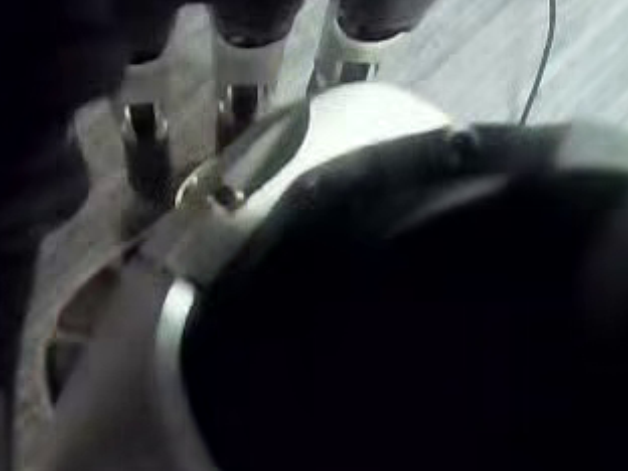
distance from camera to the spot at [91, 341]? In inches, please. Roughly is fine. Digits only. 3
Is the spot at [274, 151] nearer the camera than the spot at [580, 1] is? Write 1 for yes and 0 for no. 1
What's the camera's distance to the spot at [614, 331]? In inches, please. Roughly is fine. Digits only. 3
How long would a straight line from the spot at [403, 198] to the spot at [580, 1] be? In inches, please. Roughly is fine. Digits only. 27
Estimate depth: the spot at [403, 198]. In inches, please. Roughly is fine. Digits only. 3
